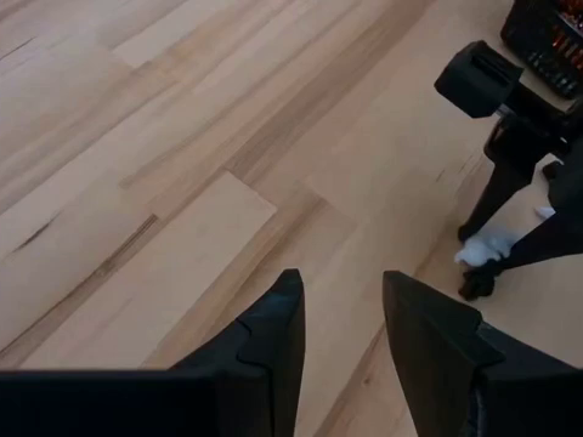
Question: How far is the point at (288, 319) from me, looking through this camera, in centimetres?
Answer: 7.6 centimetres

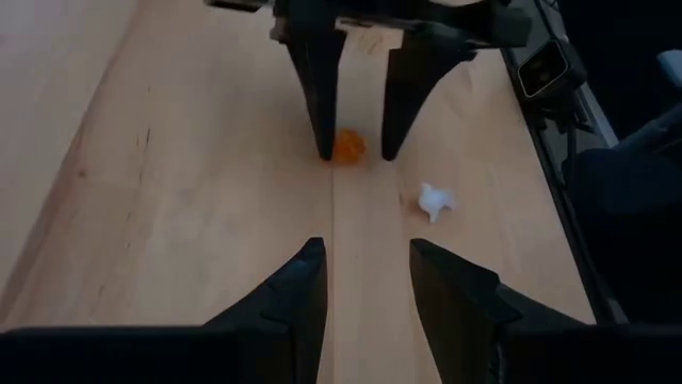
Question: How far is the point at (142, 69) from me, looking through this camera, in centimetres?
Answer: 20.6 centimetres

